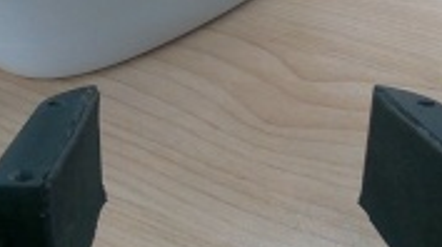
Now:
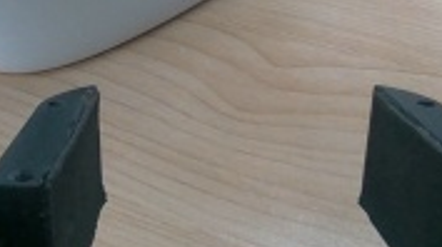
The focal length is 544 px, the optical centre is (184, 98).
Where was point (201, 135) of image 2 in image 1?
[228, 148]
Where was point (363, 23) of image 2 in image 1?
[391, 38]
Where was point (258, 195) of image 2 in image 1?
[288, 211]
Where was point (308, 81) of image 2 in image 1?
[336, 95]
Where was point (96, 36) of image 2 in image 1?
[122, 43]
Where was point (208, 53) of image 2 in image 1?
[234, 64]
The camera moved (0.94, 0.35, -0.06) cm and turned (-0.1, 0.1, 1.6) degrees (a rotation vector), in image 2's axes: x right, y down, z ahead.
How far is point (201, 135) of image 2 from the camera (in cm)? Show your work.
In image 1: (228, 148)
Lens distortion: small
With the camera's turn undone = (228, 148) rotated by (0.1, -0.1, -1.6) degrees = (228, 146)
Disparity in x = 228 − 201 = 27 px
Pixels from centre = 228 − 184 = 44 px
Depth = (focal length × move right − pixels from centre × move ahead) ÷ disparity = (544 × 0.94 − 44 × (-0.06)) ÷ 27 = (511.36 − (-2.64)) ÷ 27 = 514 ÷ 27 = 19.0 cm
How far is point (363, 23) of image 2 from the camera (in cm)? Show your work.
In image 1: (391, 38)
Lens distortion: small
With the camera's turn undone = (391, 38) rotated by (0.1, -0.1, -1.6) degrees = (388, 31)
Disparity in x = 388 − 363 = 25 px
Pixels from centre = 388 − 184 = 204 px
Depth = (focal length × move right − pixels from centre × move ahead) ÷ disparity = (544 × 0.94 − 204 × (-0.06)) ÷ 25 = (511.36 − (-12.24)) ÷ 25 = 523.6 ÷ 25 = 20.9 cm
